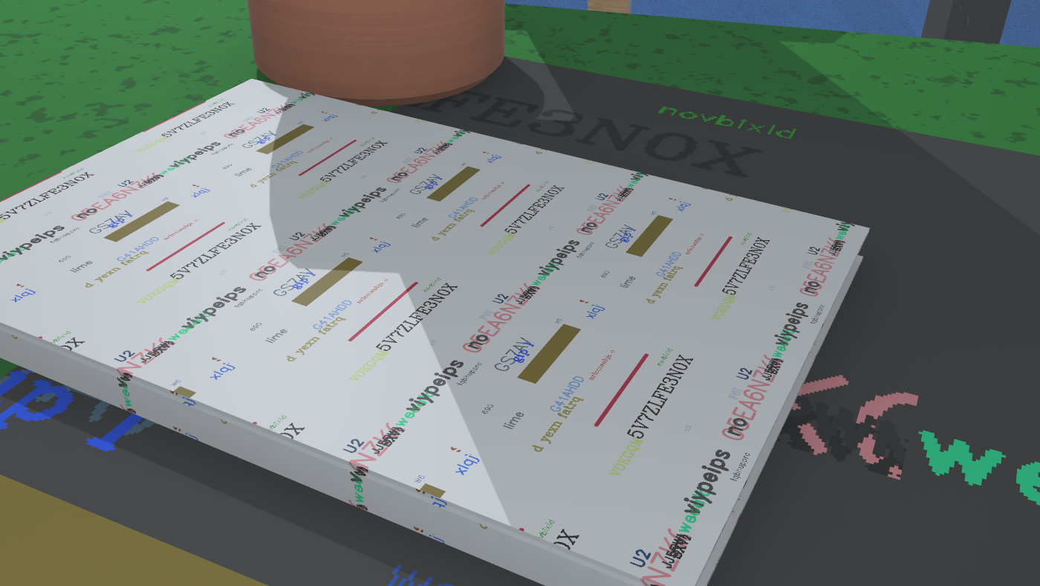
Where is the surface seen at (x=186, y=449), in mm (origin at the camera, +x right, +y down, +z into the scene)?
(-62, 29, 193)

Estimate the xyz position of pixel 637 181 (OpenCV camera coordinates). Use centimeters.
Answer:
(3.1, -2.9, 27.0)

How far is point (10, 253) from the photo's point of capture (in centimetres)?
23.3

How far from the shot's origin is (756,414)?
0.191 metres

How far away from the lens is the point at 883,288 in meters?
0.246

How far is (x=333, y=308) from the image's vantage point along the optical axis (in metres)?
0.217

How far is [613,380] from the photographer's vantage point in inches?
7.84

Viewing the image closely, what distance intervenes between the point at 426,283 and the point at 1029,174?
0.186 meters

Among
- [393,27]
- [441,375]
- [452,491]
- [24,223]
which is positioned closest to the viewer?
[452,491]

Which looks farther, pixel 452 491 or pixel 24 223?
pixel 24 223

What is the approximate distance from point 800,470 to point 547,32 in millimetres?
245

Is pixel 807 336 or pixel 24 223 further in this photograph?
pixel 24 223

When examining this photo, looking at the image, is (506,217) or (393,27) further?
(393,27)

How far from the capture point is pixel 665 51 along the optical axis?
1.247ft

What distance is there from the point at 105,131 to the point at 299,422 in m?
0.166

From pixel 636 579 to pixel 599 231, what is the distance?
4.19 inches

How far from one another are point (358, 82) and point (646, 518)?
19.7 cm

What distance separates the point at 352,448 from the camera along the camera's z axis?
18.1 centimetres

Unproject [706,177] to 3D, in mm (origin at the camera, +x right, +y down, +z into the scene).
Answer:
(53, -33, 294)

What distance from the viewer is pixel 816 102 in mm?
342

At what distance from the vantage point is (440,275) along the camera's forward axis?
229 mm

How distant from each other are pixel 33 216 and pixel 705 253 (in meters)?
0.159

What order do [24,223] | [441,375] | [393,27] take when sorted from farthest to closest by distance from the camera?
[393,27] → [24,223] → [441,375]
